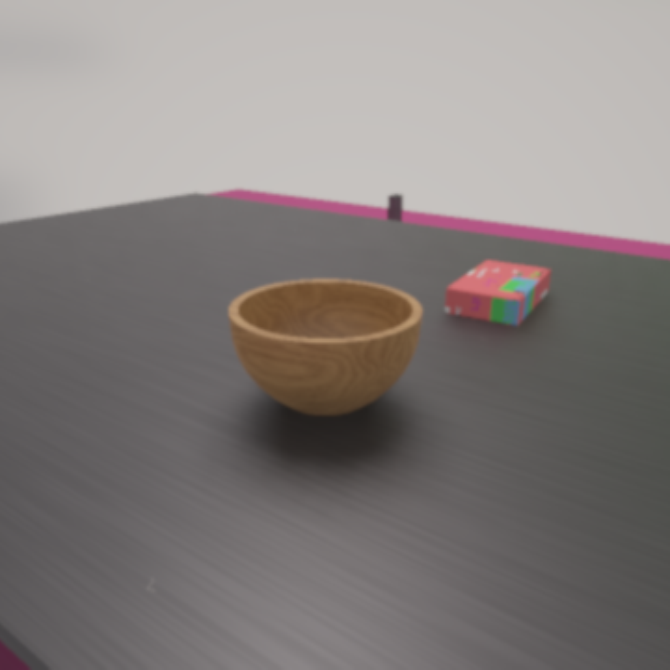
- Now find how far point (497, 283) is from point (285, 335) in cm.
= 19.7
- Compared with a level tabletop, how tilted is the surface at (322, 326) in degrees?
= 66
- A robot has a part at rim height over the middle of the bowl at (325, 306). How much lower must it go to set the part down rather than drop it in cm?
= 3.8
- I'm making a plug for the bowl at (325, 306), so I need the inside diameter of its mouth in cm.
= 7.4
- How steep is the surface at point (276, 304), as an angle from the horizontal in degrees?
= 85
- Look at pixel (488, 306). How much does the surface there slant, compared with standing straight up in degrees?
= 1
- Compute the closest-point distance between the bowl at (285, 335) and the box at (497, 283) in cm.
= 9.4
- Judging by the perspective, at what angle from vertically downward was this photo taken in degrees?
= 68
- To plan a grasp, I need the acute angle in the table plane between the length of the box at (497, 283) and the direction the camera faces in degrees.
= 31
